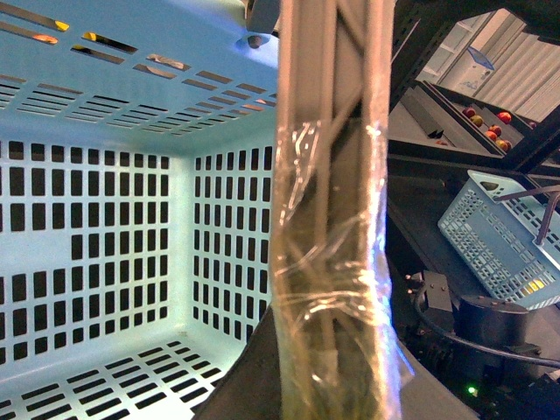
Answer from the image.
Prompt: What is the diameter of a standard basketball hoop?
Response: About 46 cm (18 inches)

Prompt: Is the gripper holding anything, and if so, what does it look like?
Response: It's unclear; the view is partly blocked

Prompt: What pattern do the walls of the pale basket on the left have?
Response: They have rows of rectangular slots with rounded corners.

Prompt: Is pixel (83, 274) more in the foreground than pixel (461, 224)? (Y/N)
Response: Y

Prompt: Estimate the distance from the camera to the basket at (104, 220). Use m. A rough figure will do.
Response: About 0.31 m

Prompt: How far into the scene is pixel (225, 356), counting from the camera, in m? A rough figure will do.
Response: About 0.32 m

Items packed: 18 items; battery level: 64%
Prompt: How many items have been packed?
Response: 18 items

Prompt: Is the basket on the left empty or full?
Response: The part of it that can be seen looks empty.

